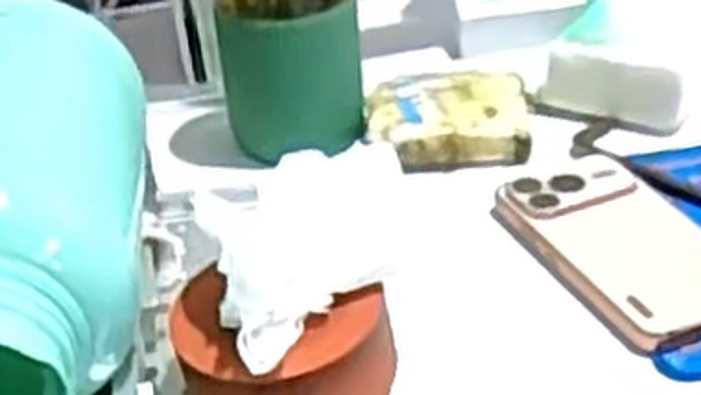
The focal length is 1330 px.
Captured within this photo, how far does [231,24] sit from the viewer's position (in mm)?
776

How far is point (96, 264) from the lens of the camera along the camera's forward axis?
22.30 inches

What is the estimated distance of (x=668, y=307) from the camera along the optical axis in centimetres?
63.0

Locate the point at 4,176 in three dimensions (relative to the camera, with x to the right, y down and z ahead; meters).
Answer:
(-0.150, -0.009, 0.574)

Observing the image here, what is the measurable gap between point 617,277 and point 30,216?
0.284m

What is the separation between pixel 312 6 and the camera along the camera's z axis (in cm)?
76.5

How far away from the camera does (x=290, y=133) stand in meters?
0.799

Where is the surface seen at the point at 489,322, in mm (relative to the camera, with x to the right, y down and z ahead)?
(68, 61, 648)

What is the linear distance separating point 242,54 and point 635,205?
0.244m

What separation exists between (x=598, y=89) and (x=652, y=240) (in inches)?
5.61

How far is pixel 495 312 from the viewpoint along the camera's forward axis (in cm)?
65.3

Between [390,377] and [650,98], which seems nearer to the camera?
[390,377]

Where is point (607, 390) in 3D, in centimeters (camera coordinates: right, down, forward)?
(11.8, 8.8, 60.6)

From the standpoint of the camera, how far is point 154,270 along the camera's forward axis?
0.681m

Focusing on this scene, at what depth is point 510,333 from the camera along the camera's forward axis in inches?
25.24

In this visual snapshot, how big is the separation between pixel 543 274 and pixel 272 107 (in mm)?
209

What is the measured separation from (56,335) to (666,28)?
501 mm

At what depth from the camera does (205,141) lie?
2.756 ft

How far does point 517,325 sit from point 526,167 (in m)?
0.138
